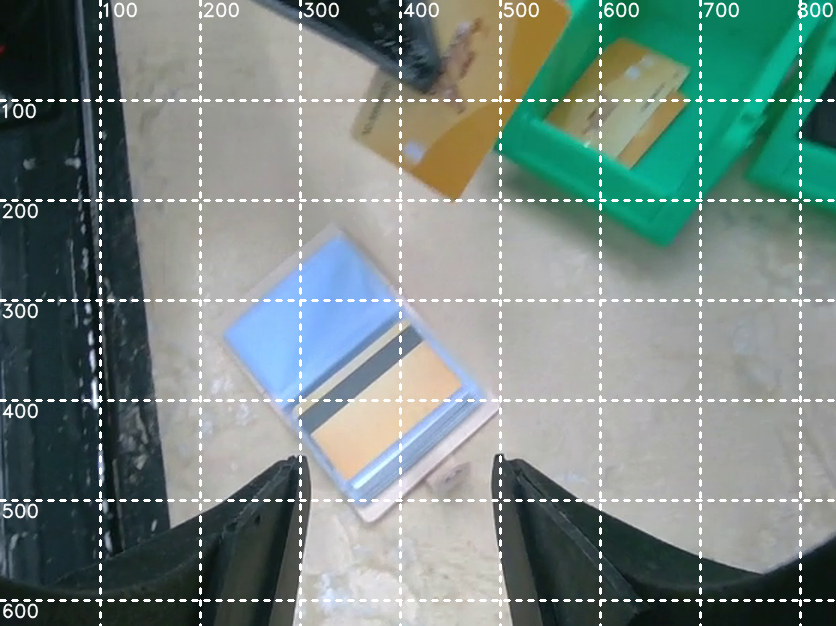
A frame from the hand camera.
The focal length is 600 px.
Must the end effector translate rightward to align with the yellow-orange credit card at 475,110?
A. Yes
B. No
A.
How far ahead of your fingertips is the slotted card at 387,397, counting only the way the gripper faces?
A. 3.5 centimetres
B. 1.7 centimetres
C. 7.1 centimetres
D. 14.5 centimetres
D.
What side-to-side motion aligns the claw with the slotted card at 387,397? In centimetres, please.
0.8 centimetres to the left.
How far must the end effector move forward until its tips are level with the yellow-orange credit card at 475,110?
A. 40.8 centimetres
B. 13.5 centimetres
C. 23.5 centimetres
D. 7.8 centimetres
B.
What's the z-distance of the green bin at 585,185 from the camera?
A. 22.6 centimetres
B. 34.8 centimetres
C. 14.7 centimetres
B.
